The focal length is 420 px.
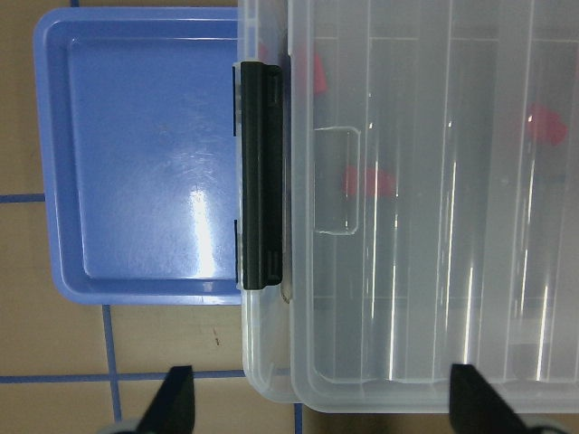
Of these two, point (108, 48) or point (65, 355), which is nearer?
point (108, 48)

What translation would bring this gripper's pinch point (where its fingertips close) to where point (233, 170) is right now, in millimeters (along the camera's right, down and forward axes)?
(-83, -113, 337)

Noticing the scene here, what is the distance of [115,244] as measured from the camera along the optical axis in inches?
20.13

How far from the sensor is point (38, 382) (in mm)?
543

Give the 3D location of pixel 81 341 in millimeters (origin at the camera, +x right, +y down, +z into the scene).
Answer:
(-270, 159, 533)

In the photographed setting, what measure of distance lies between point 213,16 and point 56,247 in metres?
0.317

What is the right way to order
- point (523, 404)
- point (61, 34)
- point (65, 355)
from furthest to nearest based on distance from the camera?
point (65, 355), point (61, 34), point (523, 404)

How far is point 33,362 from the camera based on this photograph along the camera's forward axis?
0.538 metres

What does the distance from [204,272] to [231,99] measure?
0.211 m

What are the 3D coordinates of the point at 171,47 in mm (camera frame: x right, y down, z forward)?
(-139, -193, 476)

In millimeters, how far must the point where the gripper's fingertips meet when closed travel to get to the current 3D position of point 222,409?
445

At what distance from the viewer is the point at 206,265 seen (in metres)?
0.516

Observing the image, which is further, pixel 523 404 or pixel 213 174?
pixel 213 174

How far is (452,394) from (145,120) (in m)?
0.448

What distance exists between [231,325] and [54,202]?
255 mm

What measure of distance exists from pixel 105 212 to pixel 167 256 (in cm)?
9.1

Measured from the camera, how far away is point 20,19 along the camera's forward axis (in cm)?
47.3

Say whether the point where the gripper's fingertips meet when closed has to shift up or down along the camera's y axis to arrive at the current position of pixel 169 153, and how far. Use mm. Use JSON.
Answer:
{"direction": "up", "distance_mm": 133}

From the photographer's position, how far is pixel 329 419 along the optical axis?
0.549 m

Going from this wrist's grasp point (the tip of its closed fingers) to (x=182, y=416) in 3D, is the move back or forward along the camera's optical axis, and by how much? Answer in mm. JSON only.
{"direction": "back", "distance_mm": 30}

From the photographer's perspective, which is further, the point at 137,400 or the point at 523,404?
the point at 137,400

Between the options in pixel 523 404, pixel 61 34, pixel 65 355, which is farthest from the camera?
pixel 65 355

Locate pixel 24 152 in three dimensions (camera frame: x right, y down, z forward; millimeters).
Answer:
(-319, -76, 495)

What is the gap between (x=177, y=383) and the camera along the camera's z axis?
0.129 meters

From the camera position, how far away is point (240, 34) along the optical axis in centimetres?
32.2

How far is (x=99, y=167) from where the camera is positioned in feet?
1.632
